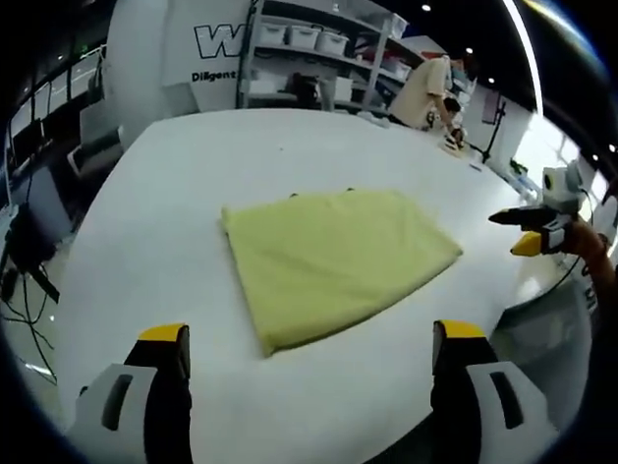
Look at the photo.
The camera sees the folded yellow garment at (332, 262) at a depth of 10.3 inches.
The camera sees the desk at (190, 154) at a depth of 17.1 inches.
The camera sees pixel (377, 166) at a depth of 21.1 inches.
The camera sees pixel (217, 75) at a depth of 69.4 inches.
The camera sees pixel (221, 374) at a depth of 5.7 inches.
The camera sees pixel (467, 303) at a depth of 9.4 inches.
